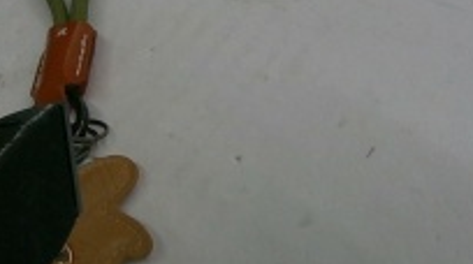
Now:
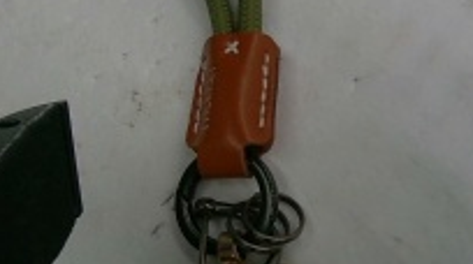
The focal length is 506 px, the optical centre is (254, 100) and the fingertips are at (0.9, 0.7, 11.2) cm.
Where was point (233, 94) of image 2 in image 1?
[60, 59]
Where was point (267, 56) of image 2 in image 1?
[86, 35]
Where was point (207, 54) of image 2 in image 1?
[47, 40]
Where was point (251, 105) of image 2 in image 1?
[72, 63]
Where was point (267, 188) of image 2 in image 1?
[82, 115]
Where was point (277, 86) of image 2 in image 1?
[92, 53]
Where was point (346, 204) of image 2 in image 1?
[139, 120]
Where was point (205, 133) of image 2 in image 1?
[41, 85]
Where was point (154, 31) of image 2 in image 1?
[16, 37]
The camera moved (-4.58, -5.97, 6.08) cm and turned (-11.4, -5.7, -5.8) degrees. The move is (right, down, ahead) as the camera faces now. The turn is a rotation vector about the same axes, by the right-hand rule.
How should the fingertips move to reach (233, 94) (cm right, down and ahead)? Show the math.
Same point in image 1: (60, 59)
Lens distortion: small
With the camera's turn undone = (60, 59) rotated by (11.4, 5.7, 5.8) degrees = (120, -60)
Parallax in y = -60 - 94 = -154 px
Pixels from centre = -60 - 100 = -160 px
Depth = (focal length × move down - pixels from centre × move ahead) / parallax = (506 × (-5.97) - (-160) × 6.08) / (-154) = (-3020.82 - (-972.8)) / (-154) = -2048.02 / (-154) = 13.3 cm
Right of the camera = (x - centre x) × depth / focal length = (233 - 254) × 13.3 / 506 = -0.6 cm
Down from the camera = (y - centre y) × depth / focal length = (94 - 100) × 13.3 / 506 = -0.2 cm
From the fingertips = (right, down, depth) - fingertips = (-0.6, -0.2, 13.3) - (0.9, 0.7, 11.2) = (-1.5, -0.9, 2.1) cm
Between the fingers? no
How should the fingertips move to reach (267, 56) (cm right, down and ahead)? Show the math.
Same point in image 1: (86, 35)
Lens distortion: small
With the camera's turn undone = (86, 35) rotated by (11.4, 5.7, 5.8) degrees = (146, -83)
Parallax in y = -83 - 56 = -139 px
Pixels from centre = -83 - 100 = -183 px
Depth = (focal length × move down - pixels from centre × move ahead) / parallax = (506 × (-5.97) - (-183) × 6.08) / (-139) = (-3020.82 - (-1112.64)) / (-139) = -1908.18 / (-139) = 13.7 cm
Right of the camera = (x - centre x) × depth / focal length = (267 - 254) × 13.7 / 506 = 0.4 cm
Down from the camera = (y - centre y) × depth / focal length = (56 - 100) × 13.7 / 506 = -1.2 cm
From the fingertips = (right, down, depth) - fingertips = (0.4, -1.2, 13.7) - (0.9, 0.7, 11.2) = (-0.5, -1.9, 2.5) cm
Between the fingers? no
